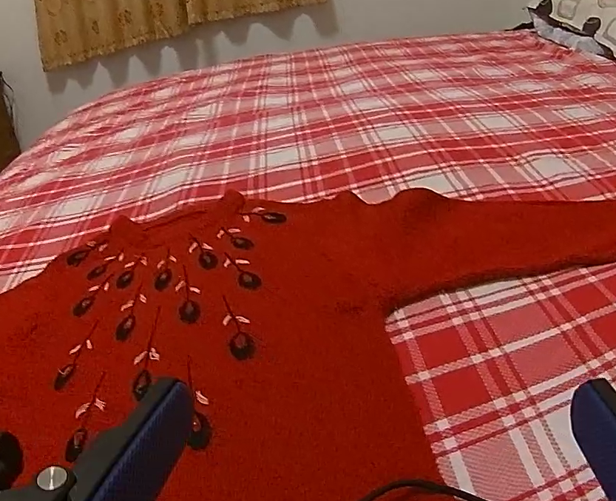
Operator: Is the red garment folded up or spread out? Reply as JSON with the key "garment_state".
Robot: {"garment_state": "spread out"}
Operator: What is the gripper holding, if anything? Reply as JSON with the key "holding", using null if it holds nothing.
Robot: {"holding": null}
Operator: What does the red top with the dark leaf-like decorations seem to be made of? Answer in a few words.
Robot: Knitted wool or similar yarn
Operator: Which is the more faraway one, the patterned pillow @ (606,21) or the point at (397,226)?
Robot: The patterned pillow @ (606,21)
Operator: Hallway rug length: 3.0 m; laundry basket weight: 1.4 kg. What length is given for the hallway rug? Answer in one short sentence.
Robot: The hallway rug is listed as 3.0 m long.
